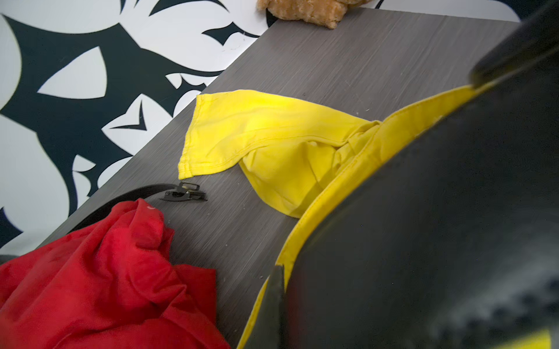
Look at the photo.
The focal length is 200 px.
Along the camera's viewing axis, the surface at (80, 160) is 399 mm out.
From the lens, the surface at (305, 88) is about 409 mm away.
The picture puts the surface at (143, 177) at a depth of 407 mm.
Between the surface at (77, 270) and the surface at (374, 76), the one closer to the camera is the surface at (77, 270).
Seen from the camera, the surface at (137, 124) lies at a depth of 448 mm.
From the viewpoint of this photo, the surface at (270, 73) is 466 mm away.
The surface at (305, 88) and the surface at (143, 177) are 382 mm apart.
distance from the surface at (137, 124) to the surface at (77, 270) is roughly 348 mm
